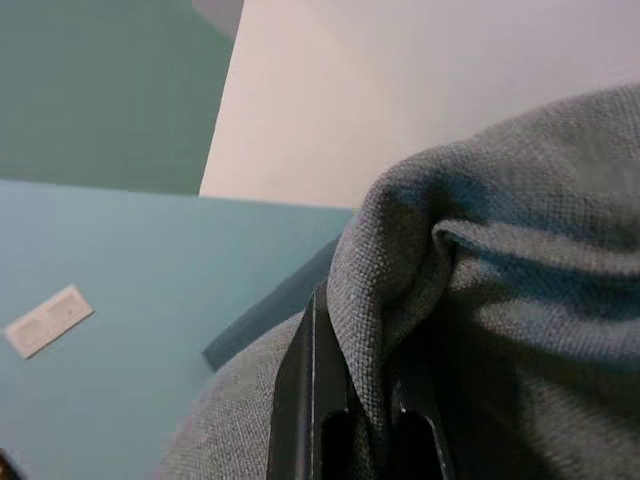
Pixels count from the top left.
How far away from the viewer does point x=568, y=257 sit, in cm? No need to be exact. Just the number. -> 7
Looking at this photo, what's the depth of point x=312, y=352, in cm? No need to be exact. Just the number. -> 7
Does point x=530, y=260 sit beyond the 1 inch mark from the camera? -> Yes.
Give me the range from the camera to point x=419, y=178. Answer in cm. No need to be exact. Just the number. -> 7
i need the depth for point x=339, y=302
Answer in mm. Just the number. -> 74
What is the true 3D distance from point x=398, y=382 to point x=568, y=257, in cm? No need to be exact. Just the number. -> 3
